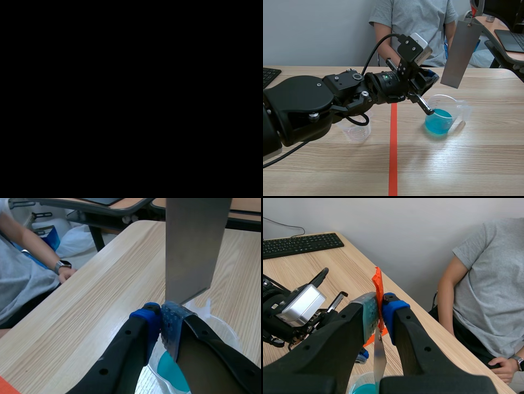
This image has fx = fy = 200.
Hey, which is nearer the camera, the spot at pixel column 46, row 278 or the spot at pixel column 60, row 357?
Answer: The spot at pixel column 60, row 357
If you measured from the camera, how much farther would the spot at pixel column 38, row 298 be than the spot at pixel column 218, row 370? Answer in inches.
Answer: Roughly 22.9 inches
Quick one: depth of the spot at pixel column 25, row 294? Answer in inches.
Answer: Roughly 24.4 inches
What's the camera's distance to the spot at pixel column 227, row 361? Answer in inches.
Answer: Roughly 2.7 inches
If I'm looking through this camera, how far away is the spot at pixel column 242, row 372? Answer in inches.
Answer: Roughly 2.4 inches
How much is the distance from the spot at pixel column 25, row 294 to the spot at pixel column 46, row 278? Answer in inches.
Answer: Roughly 4.3 inches
